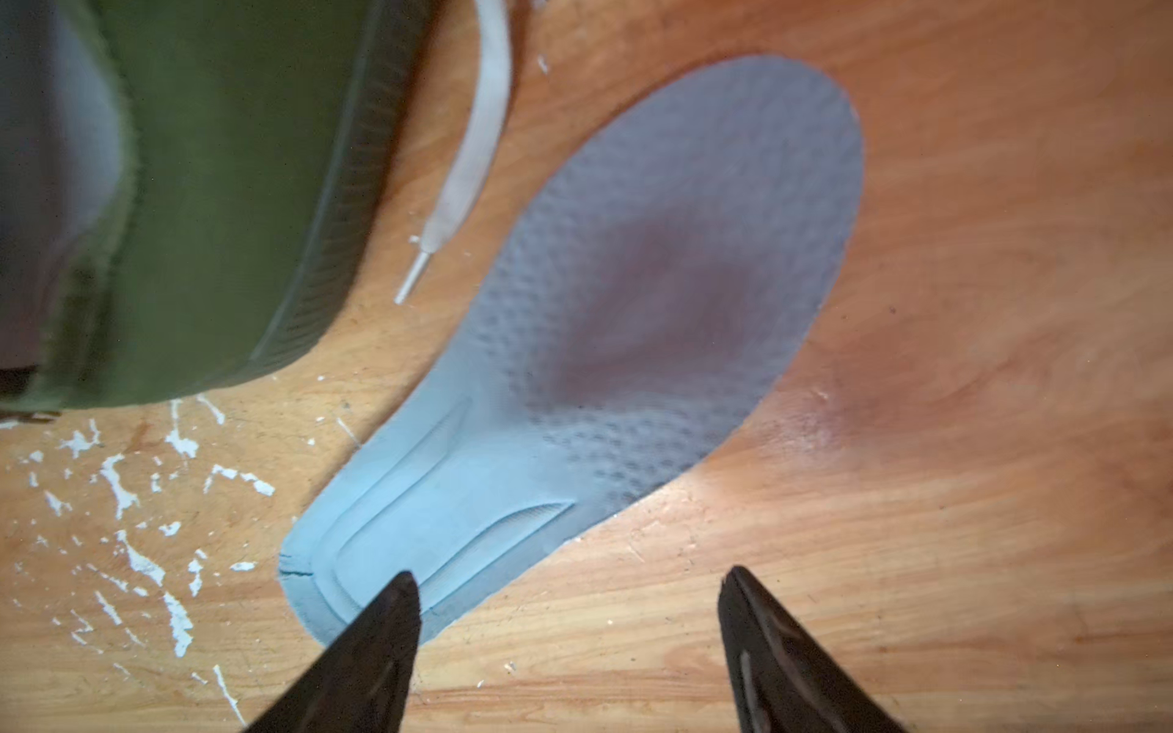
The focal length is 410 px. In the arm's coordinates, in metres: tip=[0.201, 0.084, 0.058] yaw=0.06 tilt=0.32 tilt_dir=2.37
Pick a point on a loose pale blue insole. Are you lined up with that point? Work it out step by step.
Loose pale blue insole: pixel (633, 286)
Where the gripper would land: (603, 497)
Offset right in the image ≈ 0.007 m
Offset up in the image ≈ 0.063 m
Image right, in the arm's axes = (cos(yaw), sin(yaw)) = (cos(0.06), sin(0.06)) = (0.998, 0.060)
Image up, in the arm's axes = (-sin(yaw), cos(yaw)) = (-0.060, 0.998)
Move = offset right × image right + offset up × image up = 0.007 × (0.998, 0.060) + 0.063 × (-0.060, 0.998) = (0.003, 0.063) m
Goal = tip + move = (0.201, 0.084) + (0.003, 0.063) = (0.204, 0.147) m
Length of the move = √(0.003² + 0.063²) = 0.063 m
Lined up (within 0.02 m)? 0.063 ≥ 0.02, so no
